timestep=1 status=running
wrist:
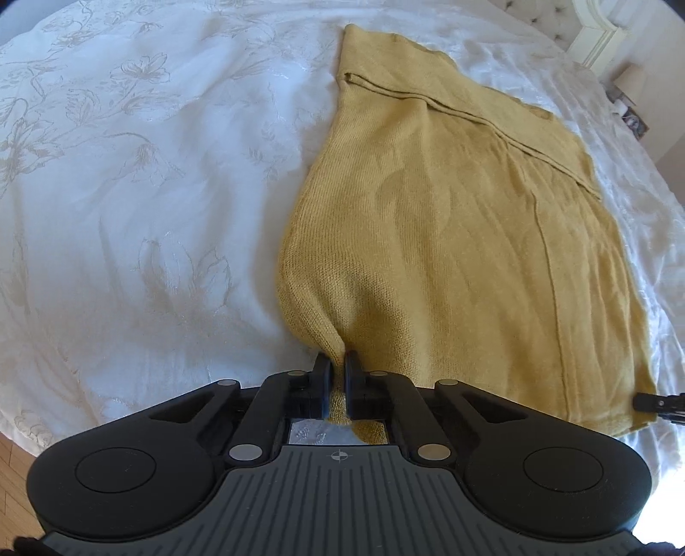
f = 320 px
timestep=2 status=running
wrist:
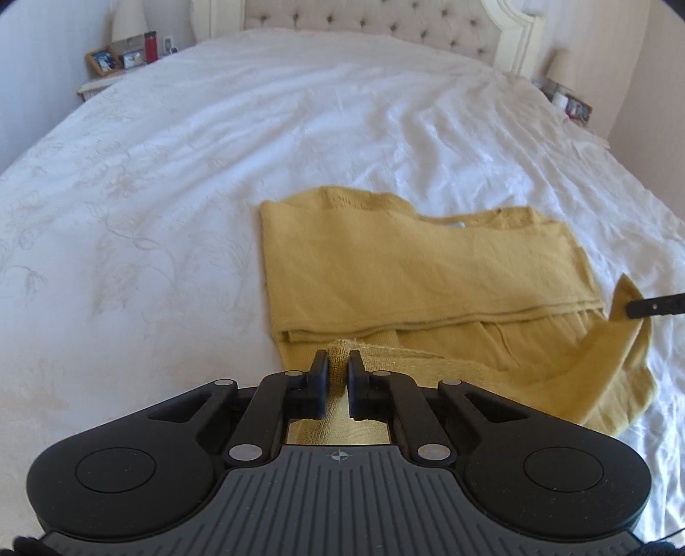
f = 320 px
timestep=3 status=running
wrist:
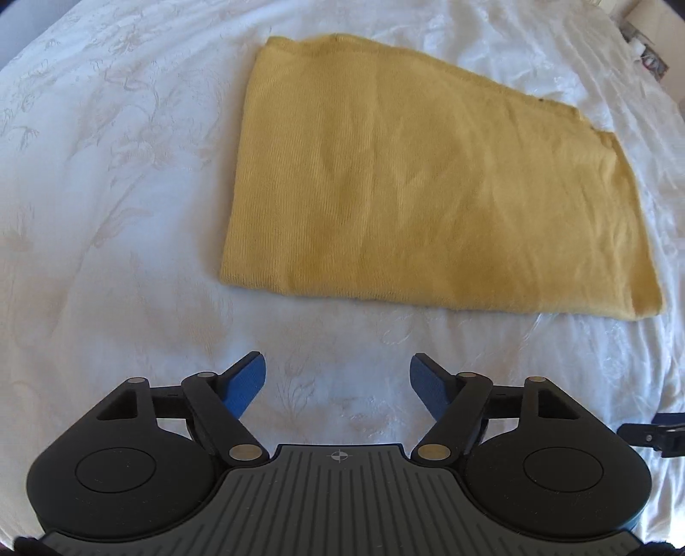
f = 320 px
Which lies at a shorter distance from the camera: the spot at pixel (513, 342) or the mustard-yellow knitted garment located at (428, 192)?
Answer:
The spot at pixel (513, 342)
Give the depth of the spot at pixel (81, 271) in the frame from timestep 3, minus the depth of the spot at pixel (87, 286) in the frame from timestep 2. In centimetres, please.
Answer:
-6.4 cm
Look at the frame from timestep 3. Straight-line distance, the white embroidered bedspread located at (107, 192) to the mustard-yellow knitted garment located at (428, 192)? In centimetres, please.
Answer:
Approximately 24.5 cm
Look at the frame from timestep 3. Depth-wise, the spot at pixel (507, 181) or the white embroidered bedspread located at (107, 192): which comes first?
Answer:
The white embroidered bedspread located at (107, 192)
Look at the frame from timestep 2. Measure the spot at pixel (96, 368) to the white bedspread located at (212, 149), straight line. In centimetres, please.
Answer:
Approximately 34.0 cm
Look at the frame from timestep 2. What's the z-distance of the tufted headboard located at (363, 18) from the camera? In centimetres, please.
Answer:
Approximately 116.1 cm
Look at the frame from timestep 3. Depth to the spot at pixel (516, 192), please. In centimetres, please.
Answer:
Approximately 22.8 cm
